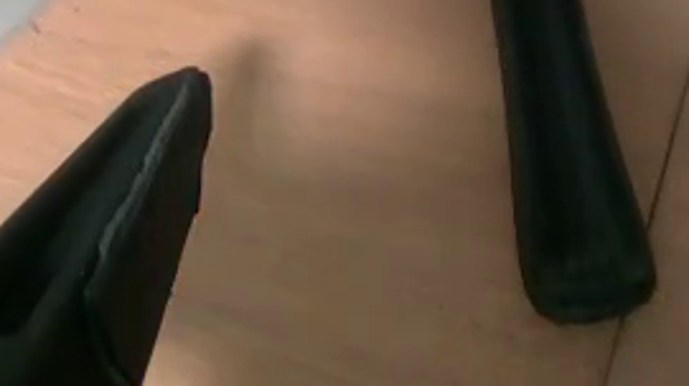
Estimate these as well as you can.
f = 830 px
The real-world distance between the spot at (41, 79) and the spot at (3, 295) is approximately 11 centimeters.
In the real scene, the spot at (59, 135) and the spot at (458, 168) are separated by 8 centimeters, point to point.
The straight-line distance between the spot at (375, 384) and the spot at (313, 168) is 5 centimeters.
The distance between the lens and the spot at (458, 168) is 17 centimeters.
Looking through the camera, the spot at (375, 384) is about 16 centimeters away.
